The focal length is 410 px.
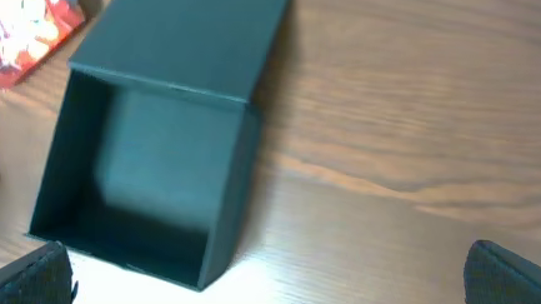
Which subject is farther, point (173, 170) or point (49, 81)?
point (49, 81)

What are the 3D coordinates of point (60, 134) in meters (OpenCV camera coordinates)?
(-0.224, -0.019, 0.426)

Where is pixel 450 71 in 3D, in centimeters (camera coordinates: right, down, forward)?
(18.9, -8.4, 42.4)

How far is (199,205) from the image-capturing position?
0.464m

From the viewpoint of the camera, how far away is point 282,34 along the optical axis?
0.457 m

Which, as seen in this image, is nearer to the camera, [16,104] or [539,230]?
[539,230]

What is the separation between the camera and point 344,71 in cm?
44.3

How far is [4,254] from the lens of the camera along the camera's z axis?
50.7cm

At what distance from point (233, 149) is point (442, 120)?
22.1 centimetres

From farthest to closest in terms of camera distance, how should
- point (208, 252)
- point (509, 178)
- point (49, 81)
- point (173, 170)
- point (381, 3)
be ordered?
point (49, 81) > point (173, 170) > point (381, 3) > point (509, 178) > point (208, 252)

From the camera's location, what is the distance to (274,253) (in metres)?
0.448

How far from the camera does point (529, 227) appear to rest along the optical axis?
40.5 cm

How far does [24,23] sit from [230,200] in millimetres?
330

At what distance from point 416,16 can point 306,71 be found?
0.132 metres

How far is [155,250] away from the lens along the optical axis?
470 millimetres

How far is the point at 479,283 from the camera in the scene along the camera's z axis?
0.298 ft

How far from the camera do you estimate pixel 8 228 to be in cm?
50.7

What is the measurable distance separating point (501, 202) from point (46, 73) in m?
0.548

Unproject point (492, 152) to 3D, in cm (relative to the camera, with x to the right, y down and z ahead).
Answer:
(22.5, 0.0, 41.3)

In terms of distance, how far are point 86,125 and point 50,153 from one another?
5.7 centimetres

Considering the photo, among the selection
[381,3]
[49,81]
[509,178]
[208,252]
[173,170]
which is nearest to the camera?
[208,252]

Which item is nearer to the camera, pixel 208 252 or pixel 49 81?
pixel 208 252

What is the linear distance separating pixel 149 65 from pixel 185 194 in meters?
0.151
